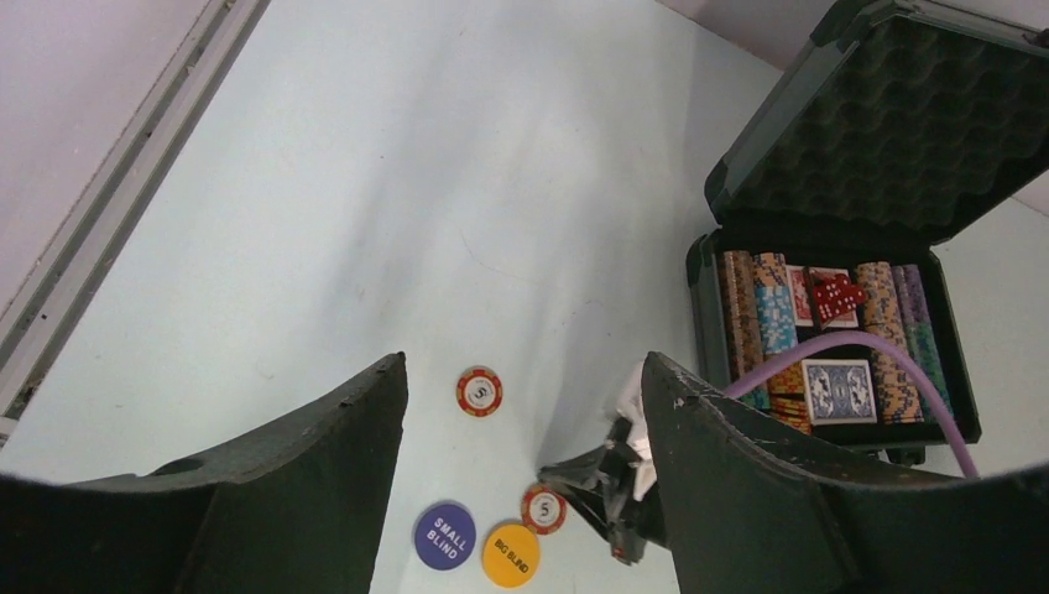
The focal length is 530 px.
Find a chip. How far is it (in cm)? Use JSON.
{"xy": [479, 389], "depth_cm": 45.0}
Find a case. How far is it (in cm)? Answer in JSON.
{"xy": [893, 139], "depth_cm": 46.7}
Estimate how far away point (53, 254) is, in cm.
38.7
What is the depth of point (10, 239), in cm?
35.9
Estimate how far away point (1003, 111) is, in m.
0.46
